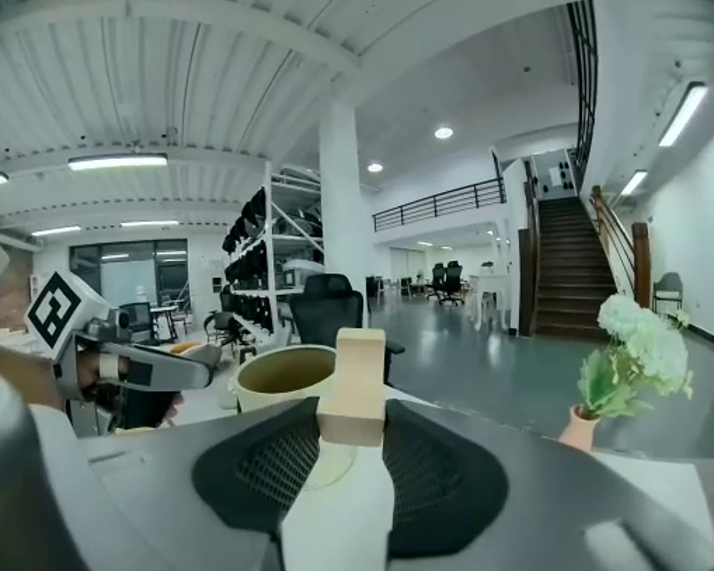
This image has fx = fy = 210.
Does the railed gallery at pixel x=438, y=204 appear closer to the camera than point x=522, y=244 in this picture?
Answer:
no
How far apart, point to point, are the wooden toy block at pixel x=359, y=382 and point x=522, y=244? Report lengths in m. Answer in a sentence.
Answer:
The real-world distance between the wooden toy block at pixel x=359, y=382 and point x=522, y=244 is approximately 2.80 m.
Would you say point x=484, y=404 is behind point x=215, y=180, depth-wise, from the camera's view?
Answer:
no
Which is closer: the wooden toy block at pixel x=359, y=382, point x=281, y=159? Answer in a sentence.
Answer:
Of the wooden toy block at pixel x=359, y=382 and point x=281, y=159, the one in front from the camera's view is the wooden toy block at pixel x=359, y=382.
